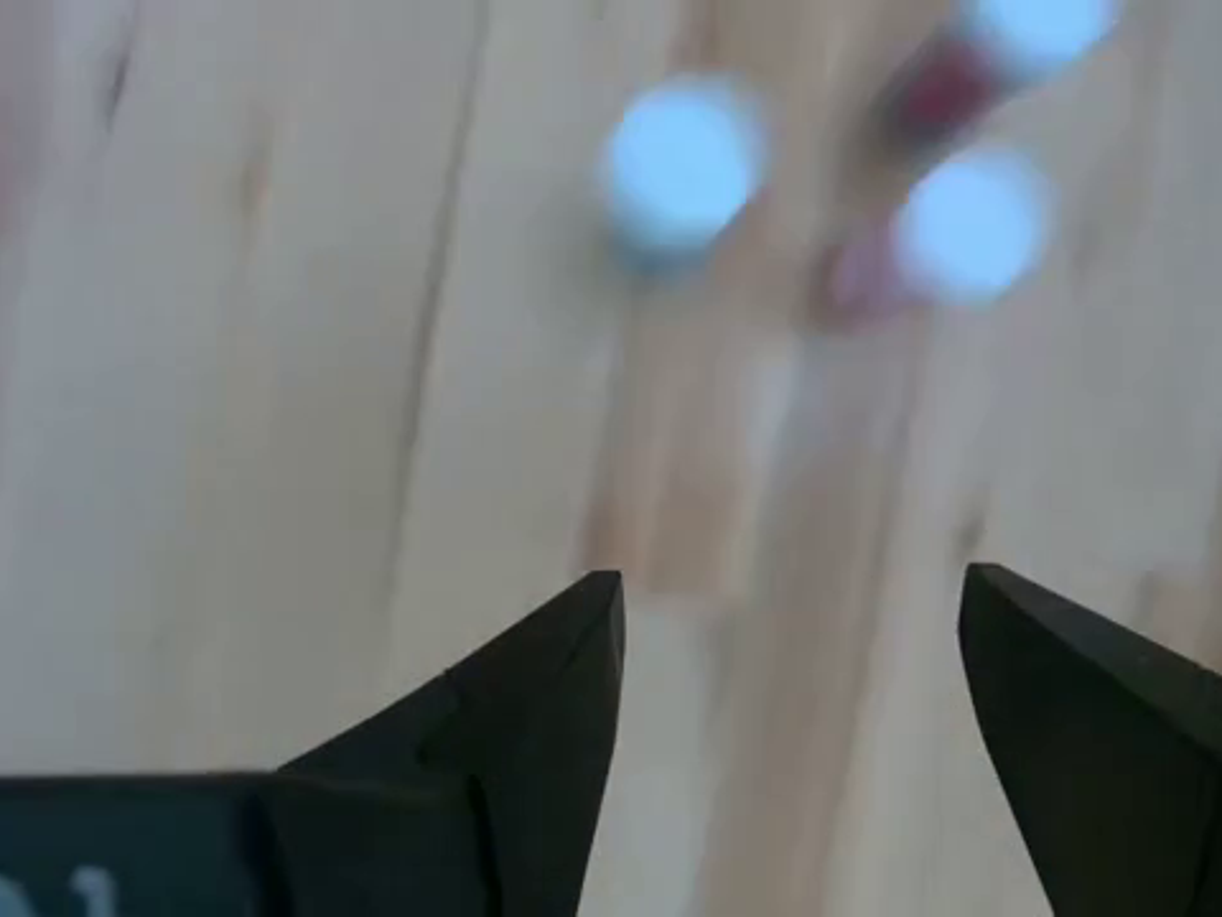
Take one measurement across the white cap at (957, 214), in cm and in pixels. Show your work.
Physical span ≈ 2.6 cm
Edge pixels: (922, 179), (1020, 276)
Span in pixels = √((1020 - 922)² + (276 - 179)²) = 138 px
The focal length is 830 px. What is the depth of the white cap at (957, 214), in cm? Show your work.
Distance from the camera = focal length · physical span / span in pixels = 830 · 2.6 / 138 = 15.6 cm
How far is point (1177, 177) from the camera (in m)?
0.224
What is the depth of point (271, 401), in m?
0.193
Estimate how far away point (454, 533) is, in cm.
20.1
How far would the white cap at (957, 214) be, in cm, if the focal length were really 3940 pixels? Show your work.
Distance from the camera = focal length · physical span / span in pixels = 3940 · 2.6 / 138 = 74.2 cm
